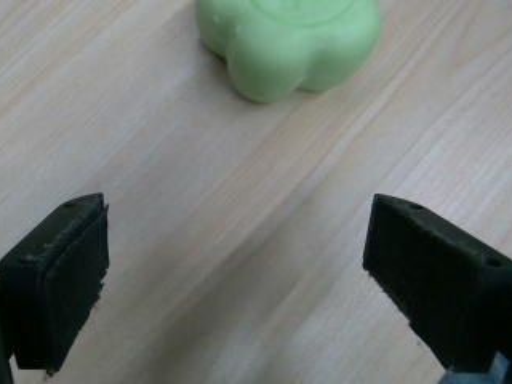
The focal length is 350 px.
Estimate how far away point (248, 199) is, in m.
0.134
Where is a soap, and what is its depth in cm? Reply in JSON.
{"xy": [288, 44], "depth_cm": 10.9}
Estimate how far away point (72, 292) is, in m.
0.073
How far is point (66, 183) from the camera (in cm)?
13.4
